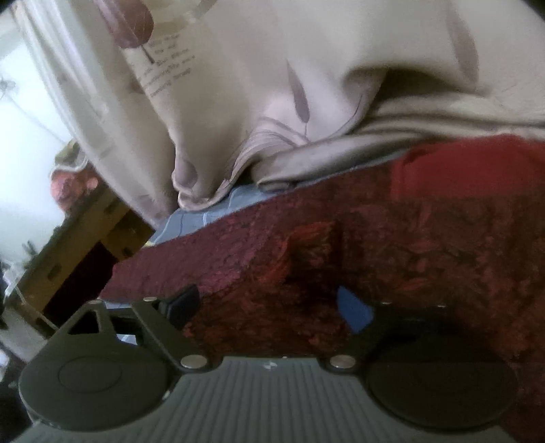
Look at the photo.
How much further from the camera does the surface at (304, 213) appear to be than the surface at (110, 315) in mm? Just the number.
162

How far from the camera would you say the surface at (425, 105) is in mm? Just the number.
204

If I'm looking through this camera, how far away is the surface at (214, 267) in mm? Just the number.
266

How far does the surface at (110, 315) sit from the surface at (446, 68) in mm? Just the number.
297

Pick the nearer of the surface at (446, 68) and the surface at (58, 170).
surface at (446, 68)

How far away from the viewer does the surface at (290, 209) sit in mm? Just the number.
255

